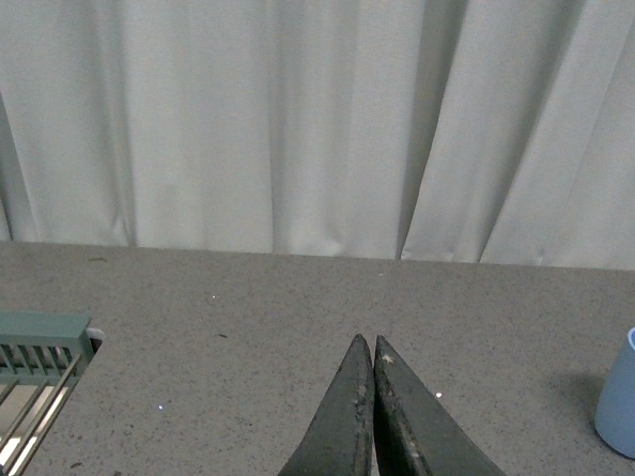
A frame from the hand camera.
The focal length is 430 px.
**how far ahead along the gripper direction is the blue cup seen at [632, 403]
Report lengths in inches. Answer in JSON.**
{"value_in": 6.9}

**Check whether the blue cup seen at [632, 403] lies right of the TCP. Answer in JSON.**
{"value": true}

